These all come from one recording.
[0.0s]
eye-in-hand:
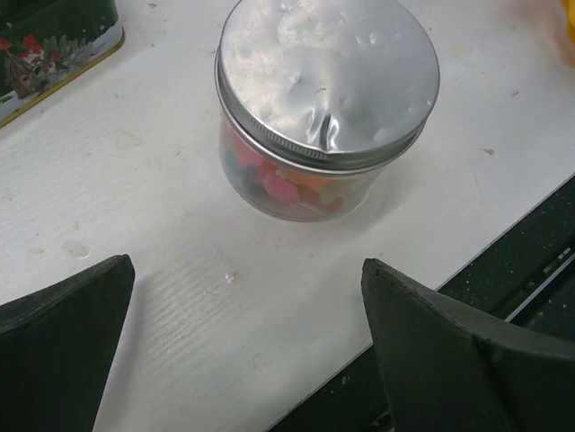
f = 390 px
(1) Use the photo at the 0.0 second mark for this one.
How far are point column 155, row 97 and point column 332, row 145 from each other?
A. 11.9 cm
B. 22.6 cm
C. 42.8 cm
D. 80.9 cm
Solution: A
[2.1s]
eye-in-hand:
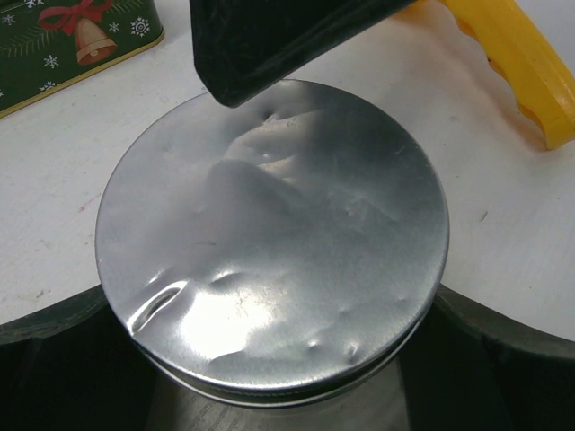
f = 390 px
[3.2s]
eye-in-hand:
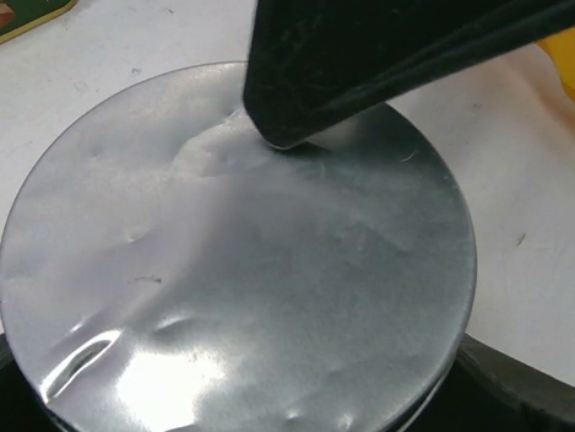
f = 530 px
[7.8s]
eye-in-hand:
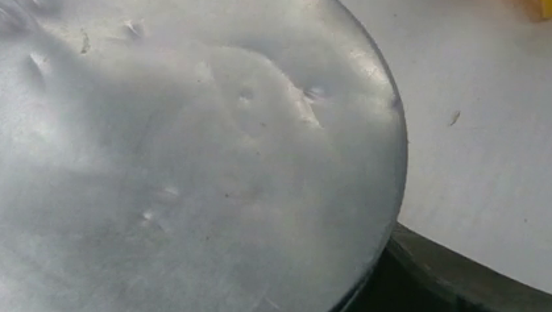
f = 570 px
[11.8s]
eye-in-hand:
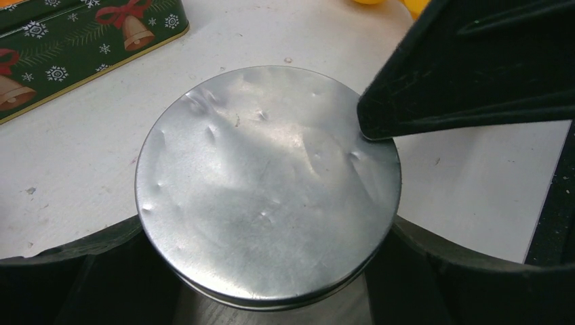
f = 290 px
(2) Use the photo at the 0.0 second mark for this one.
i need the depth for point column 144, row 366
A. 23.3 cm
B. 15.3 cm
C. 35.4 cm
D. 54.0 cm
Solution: B
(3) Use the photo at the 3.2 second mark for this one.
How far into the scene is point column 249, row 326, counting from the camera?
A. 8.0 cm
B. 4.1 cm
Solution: A
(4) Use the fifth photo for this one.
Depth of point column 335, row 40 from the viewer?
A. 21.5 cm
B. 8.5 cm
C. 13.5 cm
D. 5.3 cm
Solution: A
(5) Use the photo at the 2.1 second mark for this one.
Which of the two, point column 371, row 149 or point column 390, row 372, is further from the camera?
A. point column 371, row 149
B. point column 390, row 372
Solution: B
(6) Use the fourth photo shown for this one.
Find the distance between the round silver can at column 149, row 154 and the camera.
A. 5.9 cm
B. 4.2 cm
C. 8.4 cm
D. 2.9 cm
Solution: C
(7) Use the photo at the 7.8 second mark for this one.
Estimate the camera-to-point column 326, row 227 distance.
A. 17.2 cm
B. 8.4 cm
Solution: B
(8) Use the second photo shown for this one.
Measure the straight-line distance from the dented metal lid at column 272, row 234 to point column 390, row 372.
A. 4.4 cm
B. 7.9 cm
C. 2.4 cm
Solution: B
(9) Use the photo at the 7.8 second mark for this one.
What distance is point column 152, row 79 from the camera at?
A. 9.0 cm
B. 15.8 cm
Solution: A
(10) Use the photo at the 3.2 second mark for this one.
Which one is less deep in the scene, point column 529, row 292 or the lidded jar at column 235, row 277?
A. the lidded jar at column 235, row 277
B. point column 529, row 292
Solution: A
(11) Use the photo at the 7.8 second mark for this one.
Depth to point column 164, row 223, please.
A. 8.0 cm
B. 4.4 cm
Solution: A
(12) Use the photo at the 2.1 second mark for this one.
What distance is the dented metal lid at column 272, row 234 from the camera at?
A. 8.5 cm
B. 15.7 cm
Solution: A
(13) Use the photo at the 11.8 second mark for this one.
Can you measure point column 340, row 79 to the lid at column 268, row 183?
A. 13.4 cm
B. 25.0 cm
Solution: A
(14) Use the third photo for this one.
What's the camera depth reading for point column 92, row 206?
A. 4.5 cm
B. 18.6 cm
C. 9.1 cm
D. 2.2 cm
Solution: C
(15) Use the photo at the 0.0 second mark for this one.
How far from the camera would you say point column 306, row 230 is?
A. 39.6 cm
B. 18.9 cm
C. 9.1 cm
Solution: B
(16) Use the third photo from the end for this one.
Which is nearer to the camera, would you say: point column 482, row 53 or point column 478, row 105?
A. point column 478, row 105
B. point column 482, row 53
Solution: B
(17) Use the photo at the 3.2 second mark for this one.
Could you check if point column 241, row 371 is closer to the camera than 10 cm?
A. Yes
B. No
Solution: A
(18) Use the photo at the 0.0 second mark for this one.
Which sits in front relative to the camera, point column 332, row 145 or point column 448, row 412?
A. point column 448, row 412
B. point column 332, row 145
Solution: A
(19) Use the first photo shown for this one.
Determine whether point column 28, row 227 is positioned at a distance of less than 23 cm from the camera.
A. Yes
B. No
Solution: A
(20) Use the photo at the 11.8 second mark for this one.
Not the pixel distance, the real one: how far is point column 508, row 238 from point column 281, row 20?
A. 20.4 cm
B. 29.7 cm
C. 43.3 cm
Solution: A
